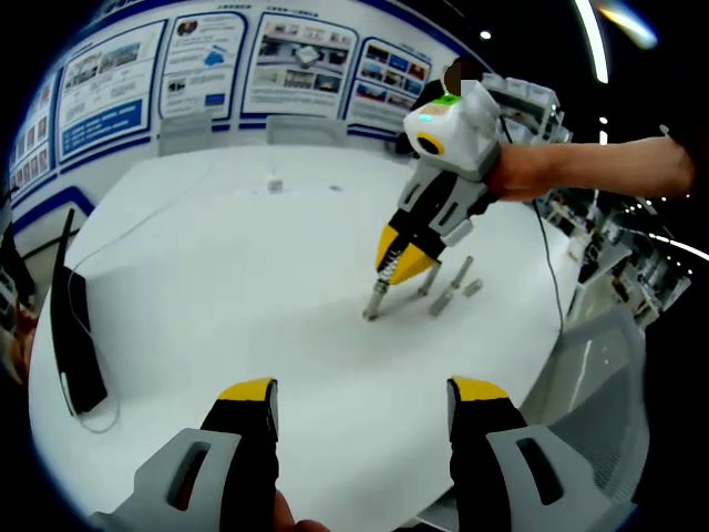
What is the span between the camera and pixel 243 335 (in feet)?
0.718

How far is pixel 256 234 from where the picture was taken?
359 millimetres

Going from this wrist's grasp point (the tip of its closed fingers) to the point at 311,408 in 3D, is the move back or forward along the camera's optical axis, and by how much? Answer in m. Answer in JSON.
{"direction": "forward", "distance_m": 0.065}

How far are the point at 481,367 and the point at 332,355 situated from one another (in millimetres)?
186

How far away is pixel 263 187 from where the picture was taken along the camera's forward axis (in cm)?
51.0

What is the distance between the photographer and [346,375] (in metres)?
0.214

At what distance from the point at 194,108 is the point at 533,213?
2762mm

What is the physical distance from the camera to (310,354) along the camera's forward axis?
0.224m

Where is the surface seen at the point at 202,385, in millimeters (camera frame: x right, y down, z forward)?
(-145, 105, 164)

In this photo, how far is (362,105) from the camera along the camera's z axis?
2.002 metres

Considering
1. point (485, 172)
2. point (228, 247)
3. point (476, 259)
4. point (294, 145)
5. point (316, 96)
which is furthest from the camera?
point (316, 96)

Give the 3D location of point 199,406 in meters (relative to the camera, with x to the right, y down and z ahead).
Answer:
(-0.140, 0.119, 0.148)

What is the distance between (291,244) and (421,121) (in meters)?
0.269

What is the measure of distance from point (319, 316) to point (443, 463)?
20.9 cm

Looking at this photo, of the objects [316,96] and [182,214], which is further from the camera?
[316,96]

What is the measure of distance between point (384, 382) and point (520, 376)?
20.1 cm

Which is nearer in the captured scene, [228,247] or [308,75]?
[228,247]

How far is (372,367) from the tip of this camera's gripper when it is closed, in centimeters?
12.0

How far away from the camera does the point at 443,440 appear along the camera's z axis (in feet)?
0.566

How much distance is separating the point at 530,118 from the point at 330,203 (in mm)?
3923

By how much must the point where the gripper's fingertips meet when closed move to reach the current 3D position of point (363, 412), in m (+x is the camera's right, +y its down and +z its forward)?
(0.002, 0.070, 0.072)

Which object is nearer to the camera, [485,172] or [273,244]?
[485,172]

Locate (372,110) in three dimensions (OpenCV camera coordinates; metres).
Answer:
(0.157, -1.726, 2.085)

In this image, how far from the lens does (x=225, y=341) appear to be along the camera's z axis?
0.206 m

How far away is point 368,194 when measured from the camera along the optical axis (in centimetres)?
60.9

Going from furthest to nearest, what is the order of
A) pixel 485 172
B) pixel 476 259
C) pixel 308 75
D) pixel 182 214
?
pixel 308 75
pixel 476 259
pixel 182 214
pixel 485 172

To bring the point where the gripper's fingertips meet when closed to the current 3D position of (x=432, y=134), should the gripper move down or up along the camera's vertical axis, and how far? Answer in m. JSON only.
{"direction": "up", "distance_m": 0.164}
